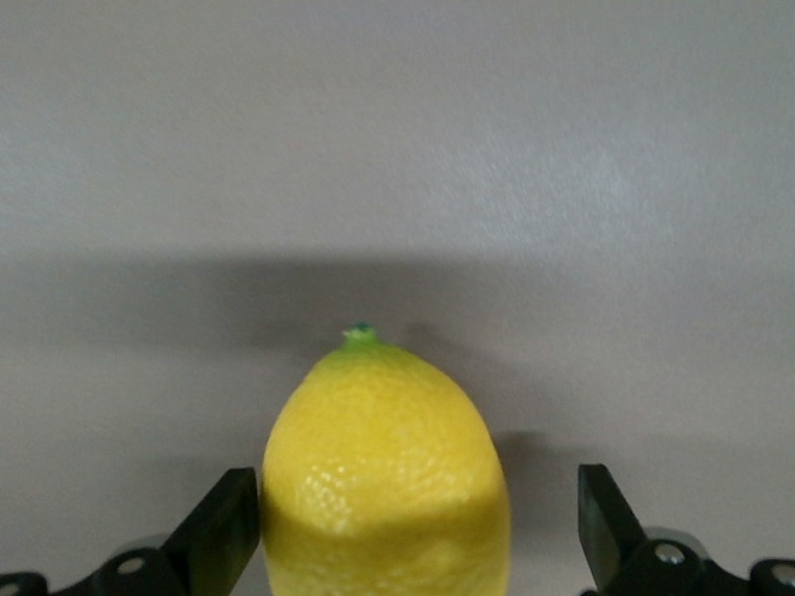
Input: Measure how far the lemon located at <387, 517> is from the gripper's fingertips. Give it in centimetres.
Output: around 4.2 centimetres
